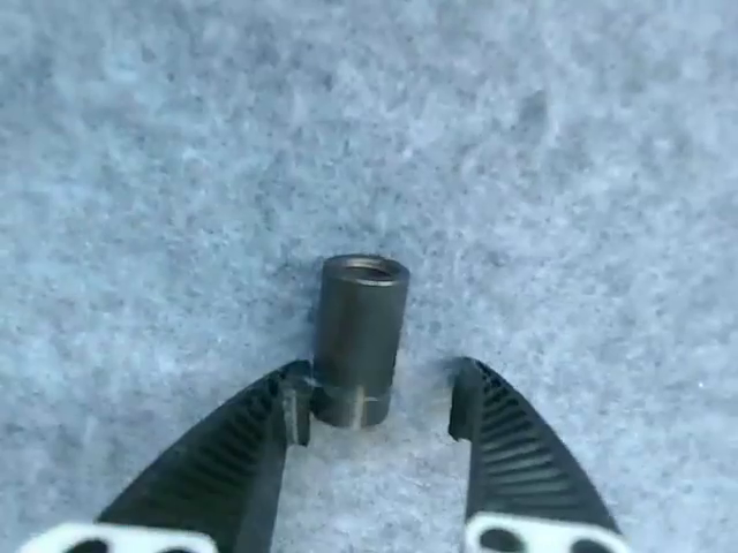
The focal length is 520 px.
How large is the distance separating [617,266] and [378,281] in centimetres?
5.5

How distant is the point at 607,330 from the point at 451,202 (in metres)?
0.048

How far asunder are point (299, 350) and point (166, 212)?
42 millimetres

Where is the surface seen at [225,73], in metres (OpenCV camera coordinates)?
(-0.030, -0.040, 0.102)

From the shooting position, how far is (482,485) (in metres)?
0.084

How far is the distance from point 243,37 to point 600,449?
12.5 cm

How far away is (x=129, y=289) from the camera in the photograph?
117 millimetres

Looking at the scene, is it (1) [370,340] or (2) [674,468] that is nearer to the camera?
(1) [370,340]

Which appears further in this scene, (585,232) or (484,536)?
(585,232)

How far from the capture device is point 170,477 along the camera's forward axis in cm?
8.5

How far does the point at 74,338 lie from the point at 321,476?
68 mm

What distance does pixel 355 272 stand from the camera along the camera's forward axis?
101 millimetres

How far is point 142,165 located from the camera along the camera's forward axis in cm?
10.8

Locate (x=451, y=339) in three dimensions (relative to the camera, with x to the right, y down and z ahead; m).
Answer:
(0.017, 0.015, 0.121)

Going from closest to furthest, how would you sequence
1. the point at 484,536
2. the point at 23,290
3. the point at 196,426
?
1. the point at 484,536
2. the point at 196,426
3. the point at 23,290

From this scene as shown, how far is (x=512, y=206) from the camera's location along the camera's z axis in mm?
110

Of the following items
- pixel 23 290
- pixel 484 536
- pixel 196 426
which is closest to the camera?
pixel 484 536

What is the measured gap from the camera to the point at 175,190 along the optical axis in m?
0.110

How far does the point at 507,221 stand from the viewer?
0.366 feet

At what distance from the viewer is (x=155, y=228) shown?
0.112 metres

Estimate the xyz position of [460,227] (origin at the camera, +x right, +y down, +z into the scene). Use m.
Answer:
(0.018, -0.011, 0.112)

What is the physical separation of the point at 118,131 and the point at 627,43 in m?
0.101

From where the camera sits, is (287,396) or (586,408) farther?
(586,408)
